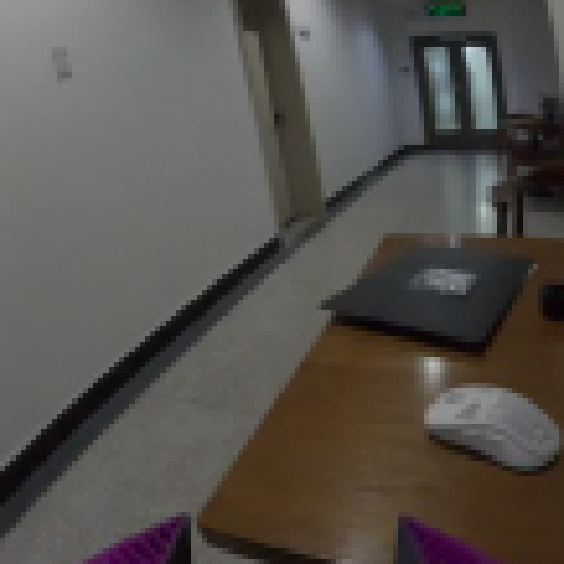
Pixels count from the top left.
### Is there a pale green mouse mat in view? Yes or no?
No

### Locate the light floor with one point.
(126,416)

### At which pixel can you see the white computer mouse, and how far away, in meters?
(494,426), 0.3 meters

